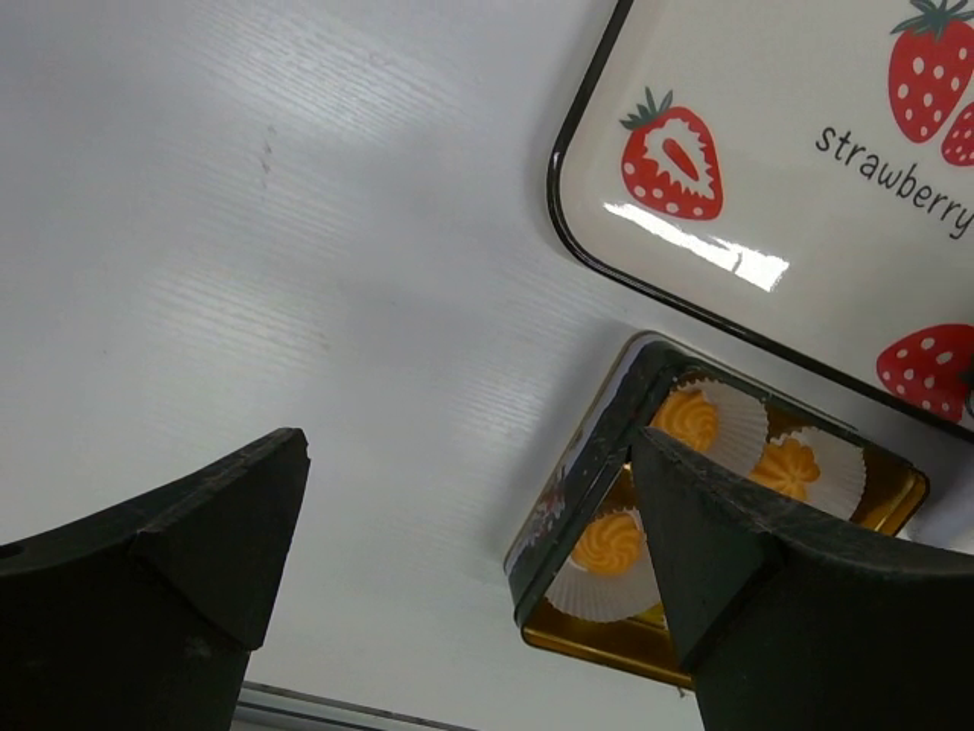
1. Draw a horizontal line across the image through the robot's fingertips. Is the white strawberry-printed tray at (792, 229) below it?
no
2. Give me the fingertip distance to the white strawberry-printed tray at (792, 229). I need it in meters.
0.239
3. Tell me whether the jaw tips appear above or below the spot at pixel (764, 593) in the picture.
above
